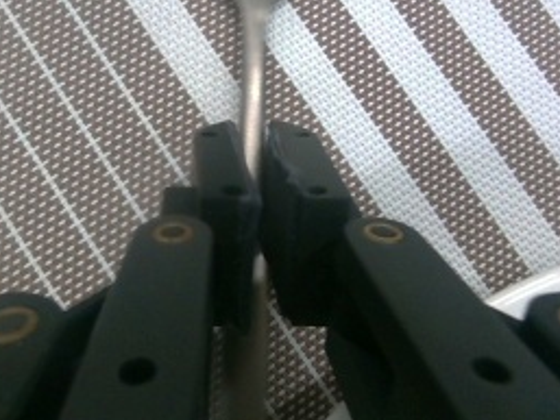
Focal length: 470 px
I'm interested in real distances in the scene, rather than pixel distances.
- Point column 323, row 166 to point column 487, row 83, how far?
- 6 centimetres
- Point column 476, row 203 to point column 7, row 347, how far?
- 10 centimetres
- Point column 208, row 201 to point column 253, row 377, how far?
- 4 centimetres
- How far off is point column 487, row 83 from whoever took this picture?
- 12 centimetres
